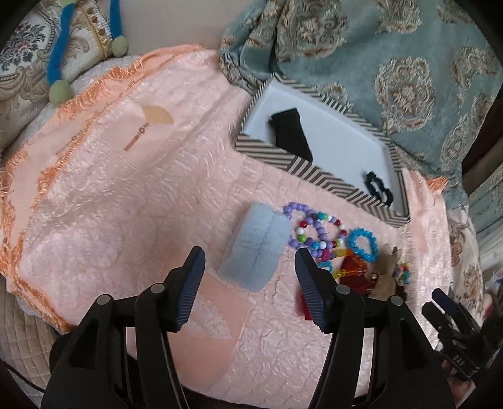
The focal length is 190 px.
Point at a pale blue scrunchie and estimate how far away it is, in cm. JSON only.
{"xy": [256, 247], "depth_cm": 16.6}
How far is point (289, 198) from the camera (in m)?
0.242
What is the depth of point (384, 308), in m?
0.061
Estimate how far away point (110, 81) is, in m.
0.241
